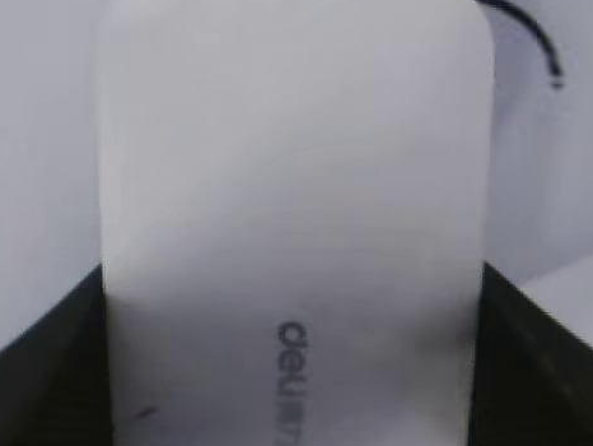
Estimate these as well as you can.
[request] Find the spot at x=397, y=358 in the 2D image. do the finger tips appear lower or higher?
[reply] Higher
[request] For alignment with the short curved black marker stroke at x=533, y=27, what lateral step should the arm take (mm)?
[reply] Right 51 mm
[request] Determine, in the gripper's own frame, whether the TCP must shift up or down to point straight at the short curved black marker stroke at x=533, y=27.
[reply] Up
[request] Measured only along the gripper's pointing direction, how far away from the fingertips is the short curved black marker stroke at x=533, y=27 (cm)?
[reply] Roughly 2.8 cm
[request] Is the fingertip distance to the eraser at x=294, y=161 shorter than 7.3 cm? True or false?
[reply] True
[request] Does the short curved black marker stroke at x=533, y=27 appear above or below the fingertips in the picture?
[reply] Above
